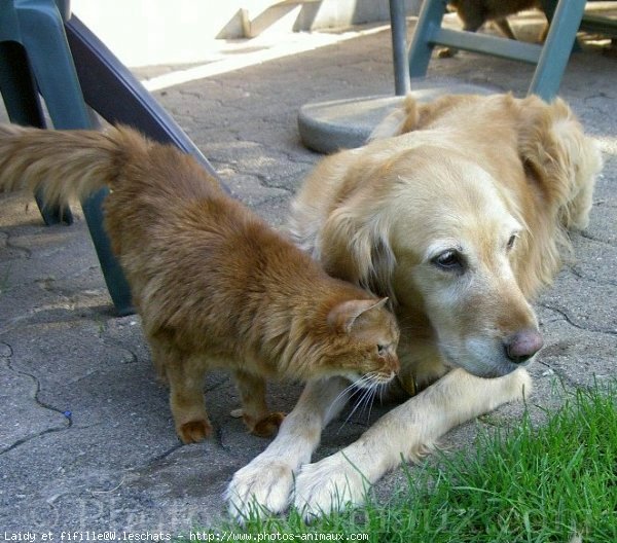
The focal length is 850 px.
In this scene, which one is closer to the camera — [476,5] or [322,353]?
[322,353]

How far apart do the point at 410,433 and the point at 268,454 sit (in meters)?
0.40

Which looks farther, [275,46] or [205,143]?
[275,46]

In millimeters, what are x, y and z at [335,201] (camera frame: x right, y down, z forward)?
(91, -234, 2826)

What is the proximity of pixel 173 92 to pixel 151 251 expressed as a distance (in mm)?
4299

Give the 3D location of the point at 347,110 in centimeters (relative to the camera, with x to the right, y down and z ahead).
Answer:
(22, -92, 485)

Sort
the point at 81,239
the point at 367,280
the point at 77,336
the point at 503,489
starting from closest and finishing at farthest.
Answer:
the point at 503,489 < the point at 367,280 < the point at 77,336 < the point at 81,239

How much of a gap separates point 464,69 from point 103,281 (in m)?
4.18

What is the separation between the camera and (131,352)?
2.97 metres

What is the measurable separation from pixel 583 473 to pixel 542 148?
5.64ft

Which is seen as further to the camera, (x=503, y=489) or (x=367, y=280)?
(x=367, y=280)

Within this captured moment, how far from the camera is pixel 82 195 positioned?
105 inches

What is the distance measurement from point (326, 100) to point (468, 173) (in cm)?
291

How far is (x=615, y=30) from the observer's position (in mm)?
6398

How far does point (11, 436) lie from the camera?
2.46 metres

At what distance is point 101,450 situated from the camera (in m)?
2.38

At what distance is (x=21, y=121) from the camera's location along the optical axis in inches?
146

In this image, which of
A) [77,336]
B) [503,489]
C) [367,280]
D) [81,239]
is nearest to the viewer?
[503,489]

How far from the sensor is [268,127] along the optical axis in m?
5.53

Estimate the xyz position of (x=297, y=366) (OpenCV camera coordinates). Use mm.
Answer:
(-29, 255, 2277)

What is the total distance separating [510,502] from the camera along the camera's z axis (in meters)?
1.96

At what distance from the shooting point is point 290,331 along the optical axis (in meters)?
2.25

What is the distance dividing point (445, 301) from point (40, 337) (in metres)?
1.52
